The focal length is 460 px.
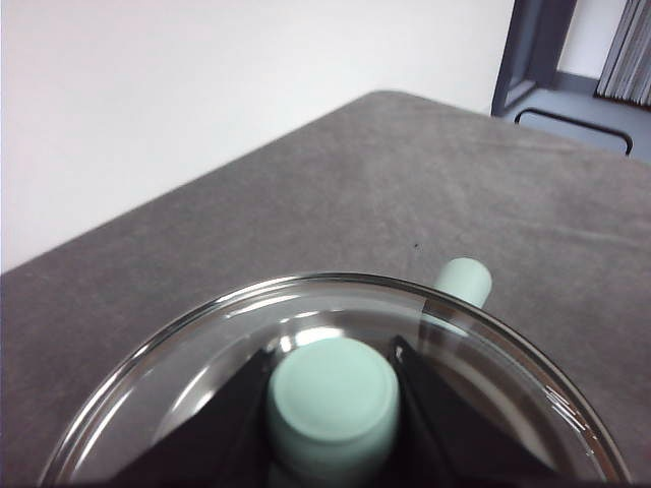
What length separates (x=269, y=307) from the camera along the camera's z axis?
0.178 meters

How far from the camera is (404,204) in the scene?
552 mm

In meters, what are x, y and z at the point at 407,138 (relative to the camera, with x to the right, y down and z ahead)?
(0.111, -0.158, 0.687)

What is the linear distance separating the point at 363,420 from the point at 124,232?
0.469m

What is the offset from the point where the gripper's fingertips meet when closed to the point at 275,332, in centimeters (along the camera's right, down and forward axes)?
(-2.3, 0.4, 5.3)

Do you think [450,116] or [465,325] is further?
[450,116]

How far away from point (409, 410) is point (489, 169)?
57.8 centimetres

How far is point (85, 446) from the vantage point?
0.136 meters

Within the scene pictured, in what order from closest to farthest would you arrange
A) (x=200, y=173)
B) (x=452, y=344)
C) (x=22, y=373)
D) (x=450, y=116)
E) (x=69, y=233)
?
(x=452, y=344) < (x=22, y=373) < (x=69, y=233) < (x=200, y=173) < (x=450, y=116)

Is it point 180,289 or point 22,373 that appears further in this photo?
point 180,289

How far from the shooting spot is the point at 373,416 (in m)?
0.094

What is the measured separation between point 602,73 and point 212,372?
3.345 meters

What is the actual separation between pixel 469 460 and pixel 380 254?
16.20 inches

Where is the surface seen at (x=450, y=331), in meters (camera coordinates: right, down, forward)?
(0.042, 0.032, 0.167)

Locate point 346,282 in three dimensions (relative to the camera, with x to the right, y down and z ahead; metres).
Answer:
(0.005, 0.015, 0.184)

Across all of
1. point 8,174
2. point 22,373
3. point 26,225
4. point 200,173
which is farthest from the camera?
point 200,173

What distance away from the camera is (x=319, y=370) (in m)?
0.102

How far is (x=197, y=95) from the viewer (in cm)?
54.3

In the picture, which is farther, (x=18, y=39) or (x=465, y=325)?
(x=18, y=39)

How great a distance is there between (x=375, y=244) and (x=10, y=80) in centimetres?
36.2

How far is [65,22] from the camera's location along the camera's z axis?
1.330 feet

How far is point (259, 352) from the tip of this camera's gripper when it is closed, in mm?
22

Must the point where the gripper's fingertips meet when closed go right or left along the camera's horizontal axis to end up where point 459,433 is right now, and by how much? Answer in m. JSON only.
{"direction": "right", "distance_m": 0.020}

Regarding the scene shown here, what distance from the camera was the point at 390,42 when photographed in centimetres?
80.9

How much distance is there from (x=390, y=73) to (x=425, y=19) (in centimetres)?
13.1

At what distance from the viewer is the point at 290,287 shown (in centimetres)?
18.1

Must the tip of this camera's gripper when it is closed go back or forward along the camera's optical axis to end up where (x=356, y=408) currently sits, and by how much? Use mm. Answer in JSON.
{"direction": "back", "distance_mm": 28}
